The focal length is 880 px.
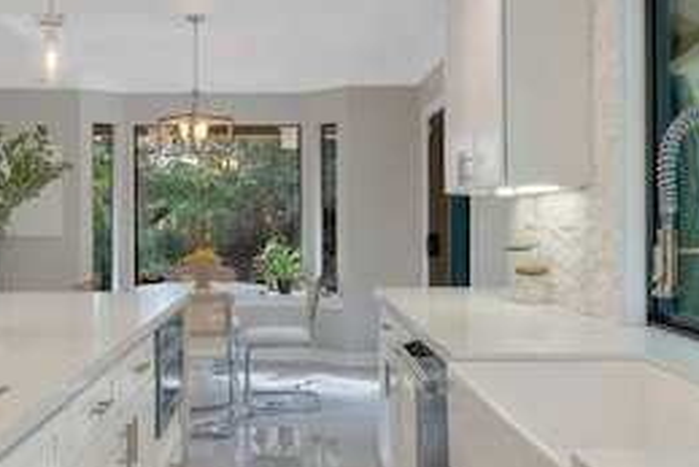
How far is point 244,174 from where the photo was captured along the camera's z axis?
834cm

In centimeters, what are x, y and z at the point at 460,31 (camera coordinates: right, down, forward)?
(51, -94, 408)

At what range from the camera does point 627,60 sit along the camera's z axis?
3.08 meters

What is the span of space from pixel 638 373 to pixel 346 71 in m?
5.50

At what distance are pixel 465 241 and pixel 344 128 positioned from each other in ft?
6.18

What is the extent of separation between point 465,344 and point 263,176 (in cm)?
607

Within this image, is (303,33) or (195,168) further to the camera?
(195,168)

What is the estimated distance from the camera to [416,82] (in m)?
7.69

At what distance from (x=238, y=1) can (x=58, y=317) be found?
8.94 ft

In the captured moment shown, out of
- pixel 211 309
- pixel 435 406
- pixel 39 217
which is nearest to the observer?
pixel 435 406

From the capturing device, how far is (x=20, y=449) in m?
1.61

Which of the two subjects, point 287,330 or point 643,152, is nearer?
point 643,152

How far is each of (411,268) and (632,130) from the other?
4.84 meters

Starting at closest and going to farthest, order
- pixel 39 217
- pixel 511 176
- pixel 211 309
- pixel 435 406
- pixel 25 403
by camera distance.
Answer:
1. pixel 25 403
2. pixel 435 406
3. pixel 511 176
4. pixel 211 309
5. pixel 39 217

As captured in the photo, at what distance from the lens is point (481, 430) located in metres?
1.93

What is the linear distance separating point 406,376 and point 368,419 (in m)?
2.52

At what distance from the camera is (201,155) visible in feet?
23.9

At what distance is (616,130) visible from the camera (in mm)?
3116

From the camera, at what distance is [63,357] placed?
2.13 meters

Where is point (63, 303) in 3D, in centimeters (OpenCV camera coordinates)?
(-114, 28, 347)

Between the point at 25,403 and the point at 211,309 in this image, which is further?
the point at 211,309

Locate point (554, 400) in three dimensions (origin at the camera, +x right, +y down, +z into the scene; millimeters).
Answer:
(517, 423, 2291)

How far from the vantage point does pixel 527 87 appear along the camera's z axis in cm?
334
